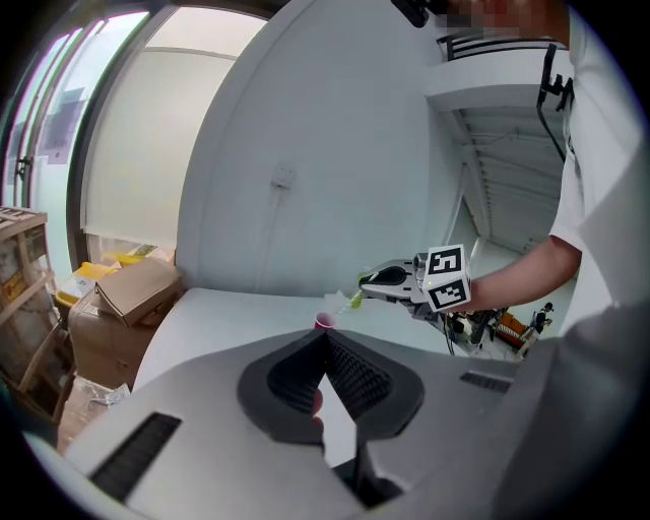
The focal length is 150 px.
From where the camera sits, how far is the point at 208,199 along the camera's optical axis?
1.516 ft

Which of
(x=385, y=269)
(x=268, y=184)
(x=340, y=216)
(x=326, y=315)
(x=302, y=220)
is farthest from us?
(x=340, y=216)

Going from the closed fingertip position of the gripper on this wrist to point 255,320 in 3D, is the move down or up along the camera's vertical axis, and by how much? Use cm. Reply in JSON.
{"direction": "down", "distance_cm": 14.9}

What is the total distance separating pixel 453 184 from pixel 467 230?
2387 mm

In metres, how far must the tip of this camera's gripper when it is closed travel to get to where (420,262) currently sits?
0.206

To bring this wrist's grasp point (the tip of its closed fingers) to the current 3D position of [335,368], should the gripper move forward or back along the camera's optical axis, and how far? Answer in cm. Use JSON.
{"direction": "back", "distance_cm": 1.8}

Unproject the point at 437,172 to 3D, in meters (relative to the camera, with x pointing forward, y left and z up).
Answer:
(1.102, -1.010, 0.787)

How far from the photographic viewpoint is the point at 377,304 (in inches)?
32.99

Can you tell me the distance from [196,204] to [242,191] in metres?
0.176

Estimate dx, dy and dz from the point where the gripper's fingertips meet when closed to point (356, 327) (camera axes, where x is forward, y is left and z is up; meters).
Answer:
(0.472, -0.118, -0.225)

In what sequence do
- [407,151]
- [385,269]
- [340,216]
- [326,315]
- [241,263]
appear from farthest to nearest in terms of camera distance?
[407,151] > [340,216] > [241,263] > [326,315] > [385,269]

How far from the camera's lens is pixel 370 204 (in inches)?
32.86

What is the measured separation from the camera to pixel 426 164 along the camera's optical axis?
980 mm

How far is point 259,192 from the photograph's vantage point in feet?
1.804

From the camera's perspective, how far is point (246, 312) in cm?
47.8

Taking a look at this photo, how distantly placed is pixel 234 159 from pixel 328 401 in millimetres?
799

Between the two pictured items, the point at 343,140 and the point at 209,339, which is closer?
the point at 209,339

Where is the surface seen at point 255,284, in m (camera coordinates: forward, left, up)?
(0.670, 0.326, -0.122)

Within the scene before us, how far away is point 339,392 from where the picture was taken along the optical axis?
0.085 metres

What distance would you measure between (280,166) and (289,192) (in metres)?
0.114

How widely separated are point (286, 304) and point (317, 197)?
48.8 centimetres

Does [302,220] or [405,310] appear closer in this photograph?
[302,220]

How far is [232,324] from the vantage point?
40.3 cm

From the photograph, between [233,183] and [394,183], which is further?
[394,183]

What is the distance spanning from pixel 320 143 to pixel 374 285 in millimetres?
649

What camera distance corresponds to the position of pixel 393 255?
1123 mm

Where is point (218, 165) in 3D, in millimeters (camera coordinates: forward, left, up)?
(438, 386, 340)
